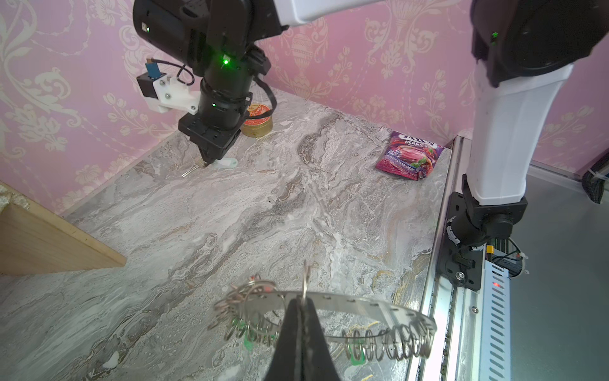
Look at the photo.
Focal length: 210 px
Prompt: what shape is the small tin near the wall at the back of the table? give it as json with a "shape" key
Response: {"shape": "cylinder"}

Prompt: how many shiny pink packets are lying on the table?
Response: there is one pink packet on the table.

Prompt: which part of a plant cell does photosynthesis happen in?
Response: the chloroplasts

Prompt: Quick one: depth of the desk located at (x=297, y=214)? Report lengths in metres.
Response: 0.469

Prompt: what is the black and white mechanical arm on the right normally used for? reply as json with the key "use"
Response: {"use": "moving and handling objects"}

